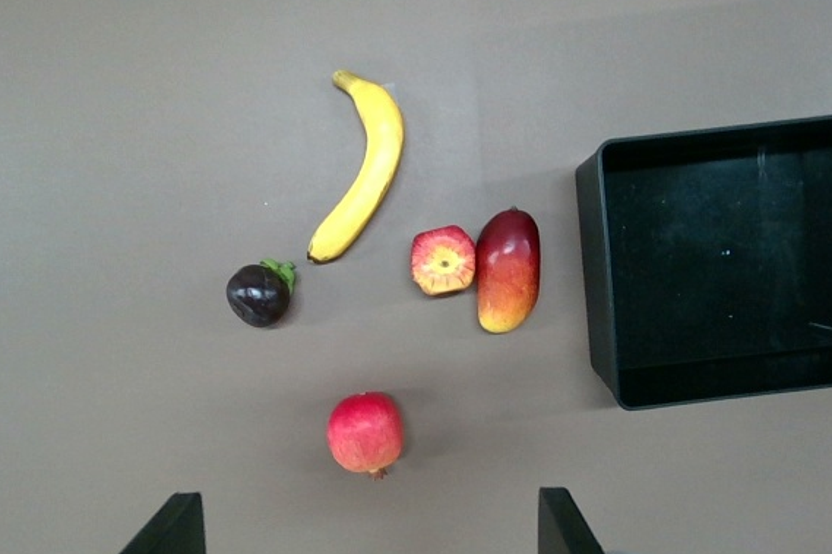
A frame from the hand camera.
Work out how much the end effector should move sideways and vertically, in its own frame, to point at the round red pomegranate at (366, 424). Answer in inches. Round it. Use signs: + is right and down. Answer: -1, 4
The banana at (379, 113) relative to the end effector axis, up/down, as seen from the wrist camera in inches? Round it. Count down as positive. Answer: -8
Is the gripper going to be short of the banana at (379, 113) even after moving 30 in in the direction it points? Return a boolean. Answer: False
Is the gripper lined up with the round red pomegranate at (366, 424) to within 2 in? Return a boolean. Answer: False
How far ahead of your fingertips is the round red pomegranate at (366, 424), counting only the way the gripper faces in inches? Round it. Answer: 15
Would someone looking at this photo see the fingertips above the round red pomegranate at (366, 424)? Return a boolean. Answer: False
